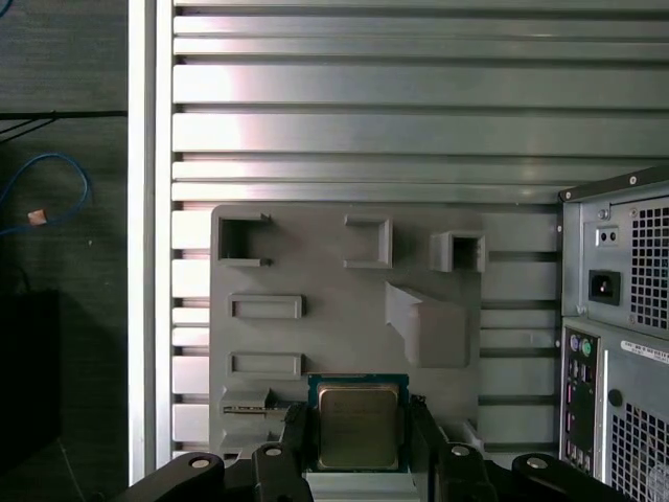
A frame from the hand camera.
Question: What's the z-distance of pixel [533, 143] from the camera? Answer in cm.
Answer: 33.7 cm

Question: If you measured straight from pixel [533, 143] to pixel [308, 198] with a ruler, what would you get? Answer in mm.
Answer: 190 mm

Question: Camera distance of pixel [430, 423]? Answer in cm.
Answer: 13.4 cm

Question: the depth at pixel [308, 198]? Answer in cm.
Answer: 33.7 cm

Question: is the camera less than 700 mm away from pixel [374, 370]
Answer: yes

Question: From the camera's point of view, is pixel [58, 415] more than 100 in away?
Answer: no

